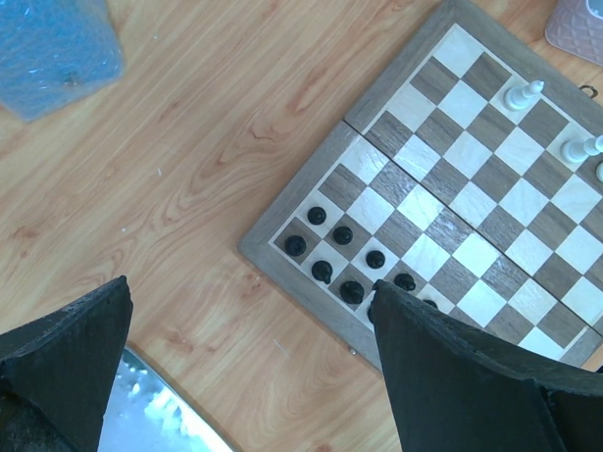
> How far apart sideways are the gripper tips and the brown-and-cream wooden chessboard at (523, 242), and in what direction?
22.6 cm right
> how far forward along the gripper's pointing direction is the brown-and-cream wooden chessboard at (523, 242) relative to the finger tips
14.0 cm
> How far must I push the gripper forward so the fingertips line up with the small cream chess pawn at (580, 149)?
18.9 cm
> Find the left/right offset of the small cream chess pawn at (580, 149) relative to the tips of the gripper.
26.3 cm right
